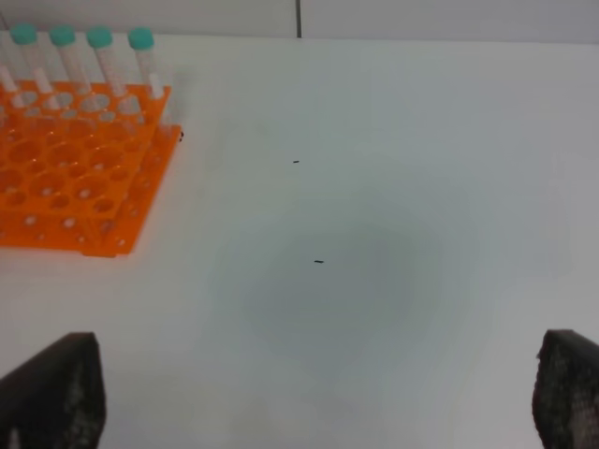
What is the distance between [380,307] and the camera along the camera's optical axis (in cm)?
44.3

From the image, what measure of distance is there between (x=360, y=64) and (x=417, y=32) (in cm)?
8.4

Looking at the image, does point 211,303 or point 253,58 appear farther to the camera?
point 253,58

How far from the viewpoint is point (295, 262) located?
18.66 inches

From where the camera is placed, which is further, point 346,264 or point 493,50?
point 493,50

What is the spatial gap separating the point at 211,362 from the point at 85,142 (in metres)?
0.23

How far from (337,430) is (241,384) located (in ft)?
0.24

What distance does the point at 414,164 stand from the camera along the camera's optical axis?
1.788 feet

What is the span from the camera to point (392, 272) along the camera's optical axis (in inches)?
18.28

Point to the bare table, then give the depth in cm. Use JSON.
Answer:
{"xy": [374, 235], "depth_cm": 49.0}

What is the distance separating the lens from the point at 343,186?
52.8cm

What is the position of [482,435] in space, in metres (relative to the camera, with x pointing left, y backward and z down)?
(-0.119, -0.378, 0.138)

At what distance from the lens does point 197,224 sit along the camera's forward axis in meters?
0.50

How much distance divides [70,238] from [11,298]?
0.213 feet

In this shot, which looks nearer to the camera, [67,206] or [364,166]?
[67,206]

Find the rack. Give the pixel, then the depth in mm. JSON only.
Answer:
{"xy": [74, 178], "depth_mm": 476}

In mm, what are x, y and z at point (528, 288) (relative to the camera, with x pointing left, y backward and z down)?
(-178, -452, 50)

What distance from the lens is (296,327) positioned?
0.43m

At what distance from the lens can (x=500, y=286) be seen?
1.486 feet
